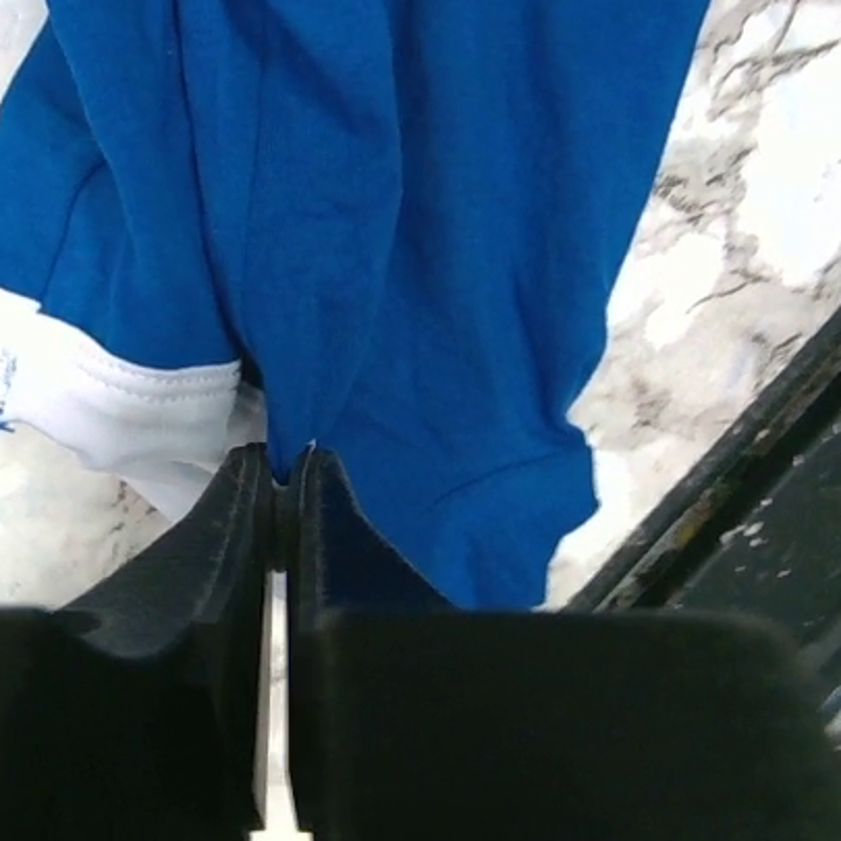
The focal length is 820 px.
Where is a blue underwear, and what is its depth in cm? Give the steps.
Pixel: (484, 127)
Edge pixels: (11, 86), (632, 238)
Size in the image = √((632 - 11)² + (238 - 86)²) = 639 px
Actual size ≈ 12.8 cm
Distance = focal length · actual size / size in the image = 820 · 12.8 / 639 = 16.4 cm
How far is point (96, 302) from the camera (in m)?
0.144
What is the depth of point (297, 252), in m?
0.153
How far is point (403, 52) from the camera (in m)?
0.159
